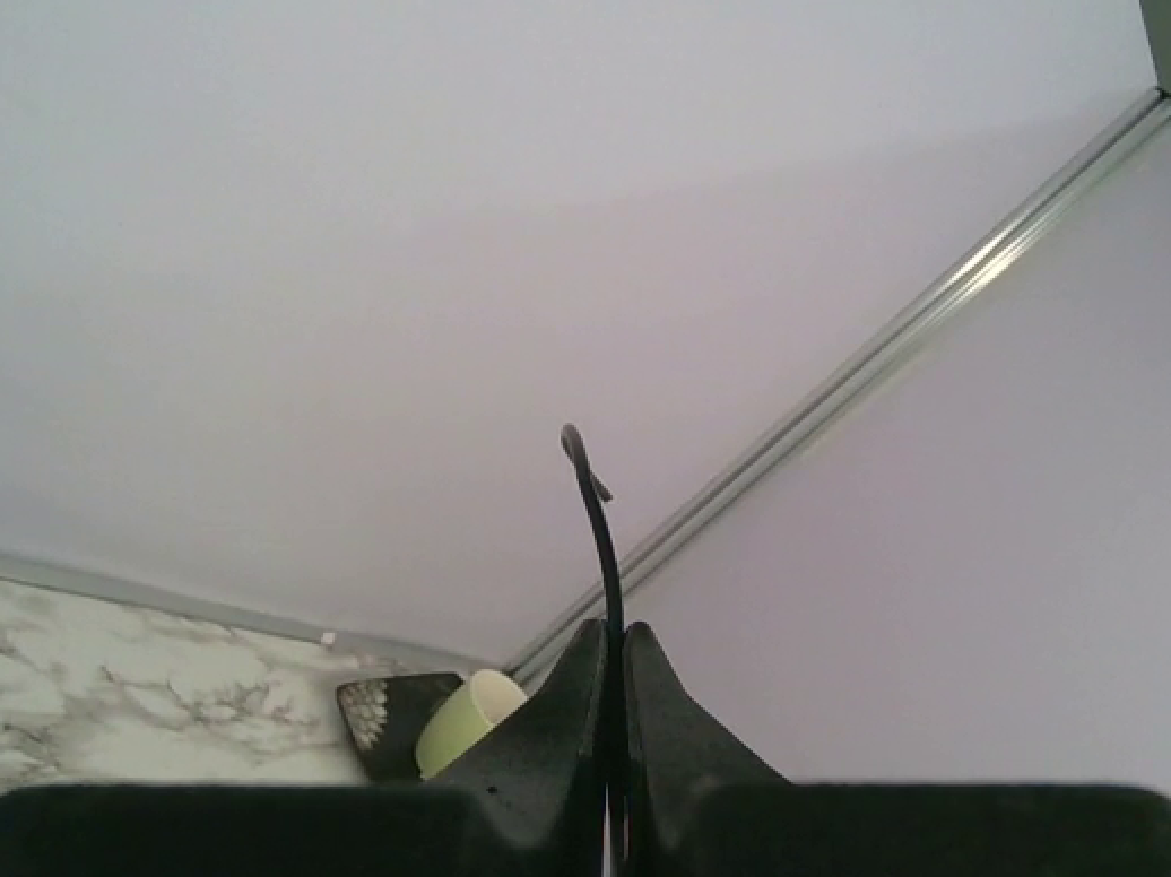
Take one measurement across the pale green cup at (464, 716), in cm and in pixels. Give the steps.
True size ≈ 11.6 cm
Opposite edges: (417, 756), (509, 680)
Size in pixels = √((509 - 417)² + (756 - 680)²) = 119 px
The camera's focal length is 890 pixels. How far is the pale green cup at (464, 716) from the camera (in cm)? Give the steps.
Depth = focal length × true size / size in pixels = 890 × 11.6 / 119 = 86.8 cm
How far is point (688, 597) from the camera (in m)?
1.041
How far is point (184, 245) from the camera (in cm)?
59.6
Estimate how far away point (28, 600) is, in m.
0.682
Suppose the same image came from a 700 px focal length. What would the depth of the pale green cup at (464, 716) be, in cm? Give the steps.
Depth = focal length × true size / size in pixels = 700 × 11.6 / 119 = 68.2 cm
